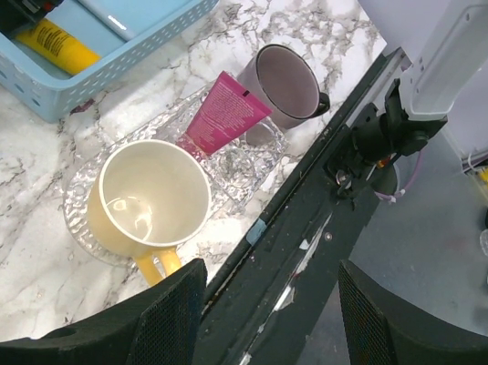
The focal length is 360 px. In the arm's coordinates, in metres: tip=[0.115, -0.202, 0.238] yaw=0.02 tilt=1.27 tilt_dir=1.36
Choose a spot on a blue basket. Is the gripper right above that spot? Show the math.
Blue basket: at (52, 93)
Where the gripper would land: (130, 308)
Gap right in the image: about -0.092 m
Gap up in the image: about 0.147 m
Image right, in the arm's axes = (cos(yaw), sin(yaw)) = (cos(0.02), sin(0.02)) = (1.000, 0.020)
Image up, in the arm's axes = (-sin(yaw), cos(yaw)) = (-0.020, 1.000)
Move = gap right * image right + gap up * image up = -0.092 * (1.000, 0.020) + 0.147 * (-0.020, 1.000) = (-0.095, 0.145) m
Goal = tip + move = (0.115, -0.202) + (-0.095, 0.145) = (0.020, -0.057) m
Length of the move = sqrt((-0.095)^2 + 0.145^2) = 0.173 m
Lined up (within 0.02 m)? 0.173 >= 0.02, so no
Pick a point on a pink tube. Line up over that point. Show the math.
Pink tube: at (231, 109)
Where the gripper would land: (130, 308)
Gap right in the image: about 0.024 m
Gap up in the image: about 0.144 m
Image right, in the arm's axes = (cos(yaw), sin(yaw)) = (cos(0.02), sin(0.02)) = (1.000, 0.020)
Image up, in the arm's axes = (-sin(yaw), cos(yaw)) = (-0.020, 1.000)
Move = gap right * image right + gap up * image up = 0.024 * (1.000, 0.020) + 0.144 * (-0.020, 1.000) = (0.021, 0.144) m
Goal = tip + move = (0.115, -0.202) + (0.021, 0.144) = (0.136, -0.058) m
Length of the move = sqrt(0.021^2 + 0.144^2) = 0.146 m
Lined up already (within 0.02 m)? 0.146 >= 0.02, so no
